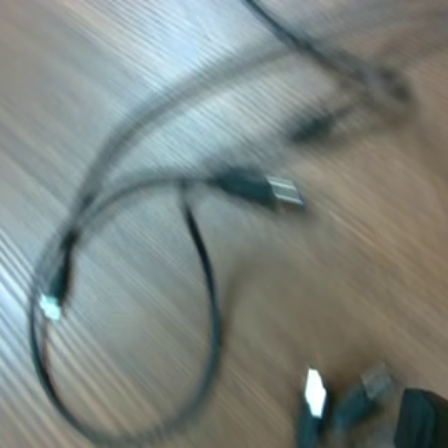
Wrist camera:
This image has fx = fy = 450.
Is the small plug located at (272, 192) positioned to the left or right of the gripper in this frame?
Right
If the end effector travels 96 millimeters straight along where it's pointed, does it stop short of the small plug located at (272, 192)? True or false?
True
